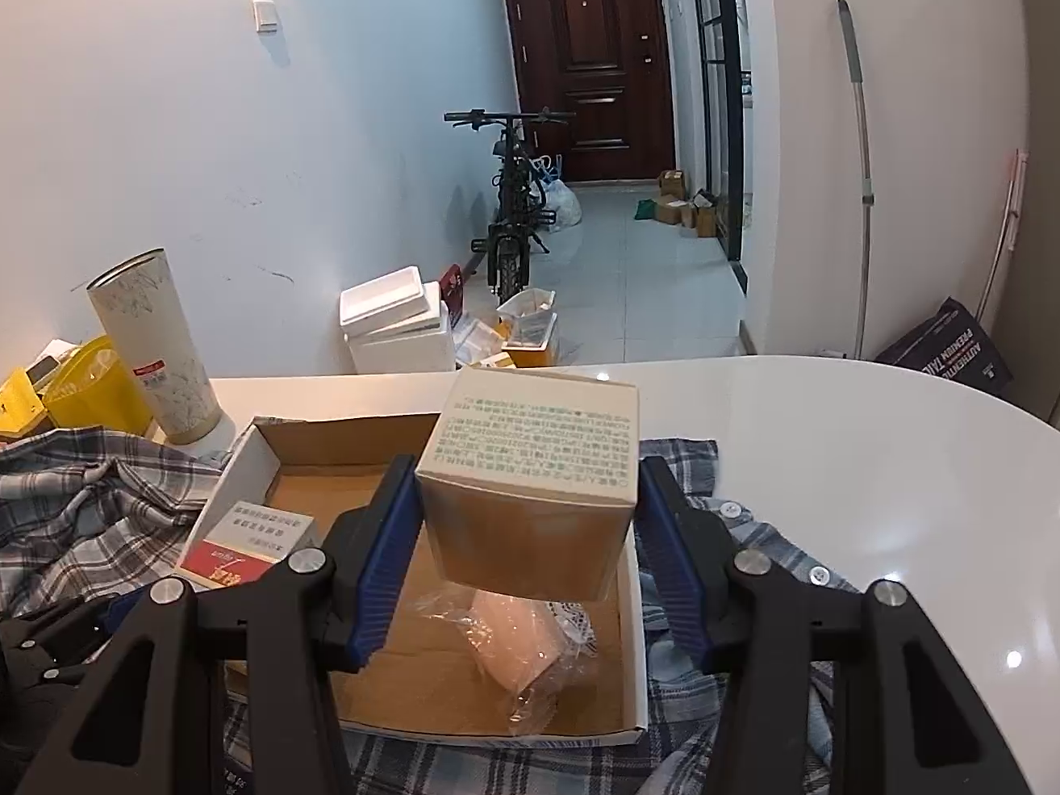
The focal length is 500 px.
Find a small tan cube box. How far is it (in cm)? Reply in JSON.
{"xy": [527, 467], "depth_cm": 10.5}
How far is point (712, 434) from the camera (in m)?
0.320
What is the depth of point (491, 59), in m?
2.884
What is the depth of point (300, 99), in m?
1.132
